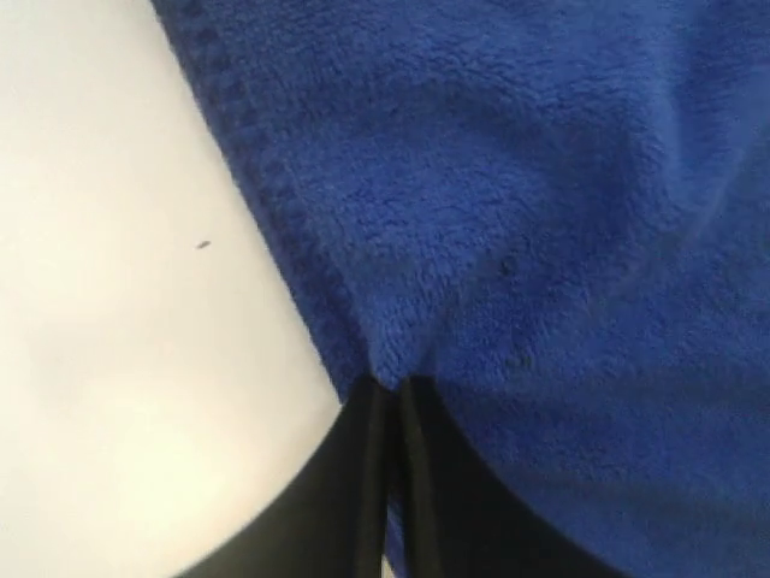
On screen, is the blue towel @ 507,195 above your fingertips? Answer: Yes
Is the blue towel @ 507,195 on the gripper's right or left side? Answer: Right
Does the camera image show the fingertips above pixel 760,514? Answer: Yes
